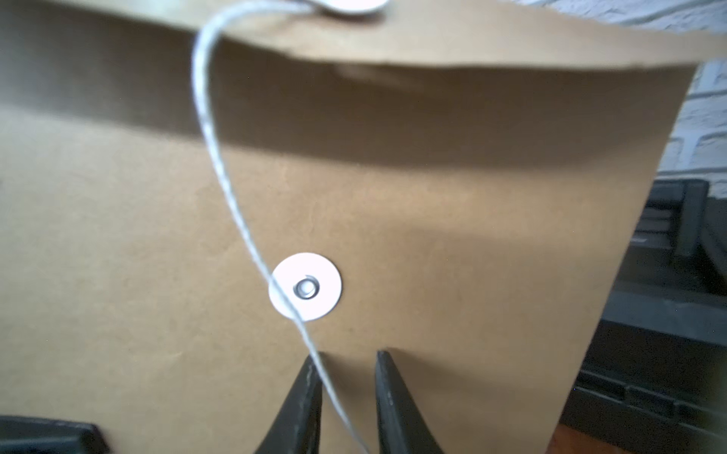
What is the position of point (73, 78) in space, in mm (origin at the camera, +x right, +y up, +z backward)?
(-73, 36, -67)

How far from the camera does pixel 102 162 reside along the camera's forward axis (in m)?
0.08

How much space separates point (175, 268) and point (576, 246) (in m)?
0.14

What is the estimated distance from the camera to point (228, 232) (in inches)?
3.33

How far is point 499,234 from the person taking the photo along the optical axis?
0.09m

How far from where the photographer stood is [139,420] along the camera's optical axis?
0.10 metres

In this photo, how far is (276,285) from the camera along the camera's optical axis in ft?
0.29

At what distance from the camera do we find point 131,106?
0.07 metres

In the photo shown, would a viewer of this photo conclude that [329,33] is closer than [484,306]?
Yes

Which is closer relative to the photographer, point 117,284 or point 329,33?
point 329,33

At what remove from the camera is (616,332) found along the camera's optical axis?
0.644 ft

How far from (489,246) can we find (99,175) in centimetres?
12.9

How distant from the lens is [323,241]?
8.6 cm

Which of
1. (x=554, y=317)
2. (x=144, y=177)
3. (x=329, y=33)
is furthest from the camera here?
(x=554, y=317)

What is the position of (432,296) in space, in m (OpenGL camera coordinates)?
(0.030, -0.025, -0.094)

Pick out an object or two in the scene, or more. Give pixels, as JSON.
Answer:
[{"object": "string", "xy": [239, 220]}]

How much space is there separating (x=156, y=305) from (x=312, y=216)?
6.2 cm

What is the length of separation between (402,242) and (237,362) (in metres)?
0.07
